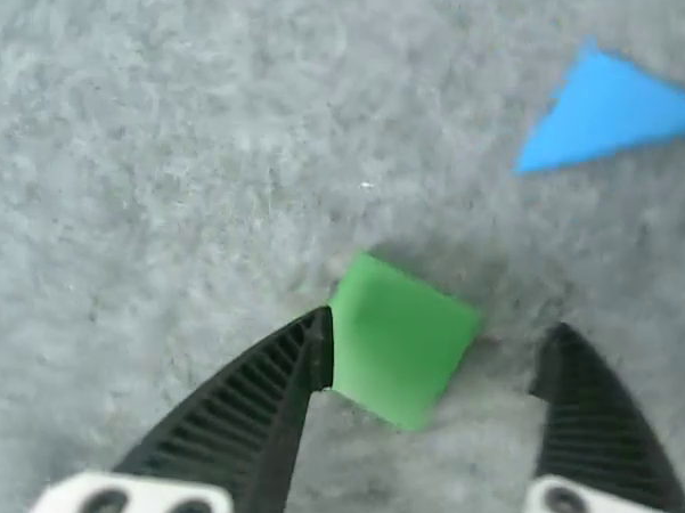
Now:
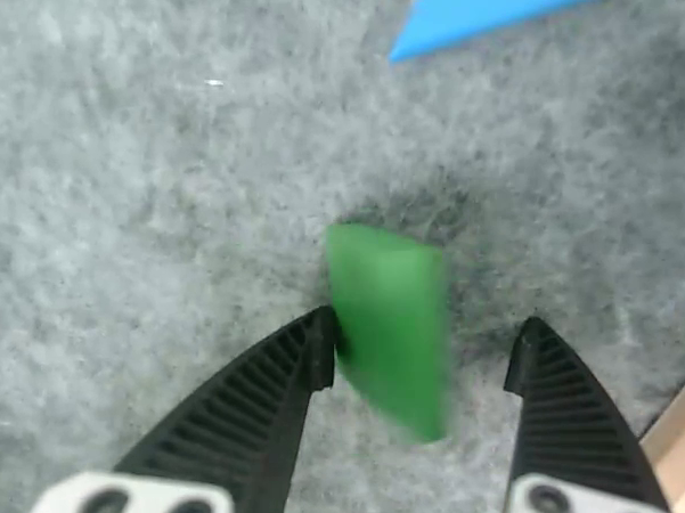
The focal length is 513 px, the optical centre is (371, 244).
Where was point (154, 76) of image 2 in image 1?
[324, 176]
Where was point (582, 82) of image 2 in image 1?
[672, 198]
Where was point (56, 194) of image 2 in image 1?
[230, 261]
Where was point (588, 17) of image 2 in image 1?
[676, 149]
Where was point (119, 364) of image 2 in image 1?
hidden
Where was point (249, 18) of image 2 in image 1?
[403, 138]
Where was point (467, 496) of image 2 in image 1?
out of view
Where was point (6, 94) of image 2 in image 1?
[206, 182]
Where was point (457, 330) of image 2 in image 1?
hidden
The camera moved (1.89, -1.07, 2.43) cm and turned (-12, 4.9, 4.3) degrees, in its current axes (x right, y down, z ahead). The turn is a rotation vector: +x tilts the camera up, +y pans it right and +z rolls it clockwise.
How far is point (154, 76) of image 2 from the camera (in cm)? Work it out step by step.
In image 1: (324, 176)
Lens distortion: small
With the camera's turn undone = (324, 176) rotated by (12, -4.9, -4.3) degrees = (266, 66)
Disparity in x = 266 - 154 = 112 px
Pixels from centre = 266 - 371 = -105 px
Depth = (focal length * move right - pixels from centre * move ahead) / disparity = (513 * 1.89 - (-105) * 2.43) / 112 = (969.57 - (-255.15)) / 112 = 1224.72 / 112 = 10.9 cm
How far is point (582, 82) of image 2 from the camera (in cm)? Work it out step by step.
In image 1: (672, 198)
Lens distortion: small
With the camera's turn undone = (672, 198) rotated by (12, -4.9, -4.3) degrees = (619, 69)
Disparity in x = 619 - 582 = 37 px
Pixels from centre = 619 - 371 = 248 px
Depth = (focal length * move right - pixels from centre * move ahead) / disparity = (513 * 1.89 - 248 * 2.43) / 37 = (969.57 - 602.64) / 37 = 366.93 / 37 = 9.9 cm
